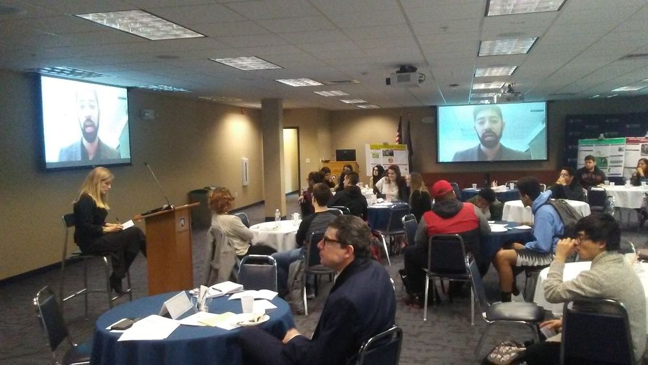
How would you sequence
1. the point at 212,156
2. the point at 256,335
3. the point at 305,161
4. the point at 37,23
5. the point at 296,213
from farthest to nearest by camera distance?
the point at 305,161
the point at 212,156
the point at 296,213
the point at 37,23
the point at 256,335

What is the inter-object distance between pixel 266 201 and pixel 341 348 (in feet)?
30.9

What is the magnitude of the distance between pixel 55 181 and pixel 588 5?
23.3ft

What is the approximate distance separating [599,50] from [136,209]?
25.7 feet

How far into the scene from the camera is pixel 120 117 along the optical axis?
8.62 meters

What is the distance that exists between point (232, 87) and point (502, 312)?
23.0ft

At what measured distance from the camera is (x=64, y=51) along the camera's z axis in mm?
5680

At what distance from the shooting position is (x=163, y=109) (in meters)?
10.2

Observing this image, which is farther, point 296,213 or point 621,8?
point 296,213

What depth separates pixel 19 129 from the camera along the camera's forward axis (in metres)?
6.90

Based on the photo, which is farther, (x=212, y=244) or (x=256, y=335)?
(x=212, y=244)

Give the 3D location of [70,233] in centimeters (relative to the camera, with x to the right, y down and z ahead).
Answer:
(-381, 76, 764)

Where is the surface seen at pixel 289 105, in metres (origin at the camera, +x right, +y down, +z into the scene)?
(-0.91, -2.03, 13.38)

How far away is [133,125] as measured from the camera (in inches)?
362

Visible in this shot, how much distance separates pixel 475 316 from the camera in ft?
15.9

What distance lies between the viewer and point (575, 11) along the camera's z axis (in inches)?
181

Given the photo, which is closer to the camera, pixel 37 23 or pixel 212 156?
pixel 37 23

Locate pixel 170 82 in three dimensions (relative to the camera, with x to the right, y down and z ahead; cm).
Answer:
(-255, -165, 840)

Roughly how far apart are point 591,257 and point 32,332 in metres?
4.77

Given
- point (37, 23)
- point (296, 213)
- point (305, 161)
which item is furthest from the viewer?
point (305, 161)

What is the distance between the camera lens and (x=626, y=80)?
9930 millimetres

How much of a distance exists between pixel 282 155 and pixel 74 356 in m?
8.50

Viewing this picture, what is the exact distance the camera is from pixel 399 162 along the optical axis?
1291 centimetres
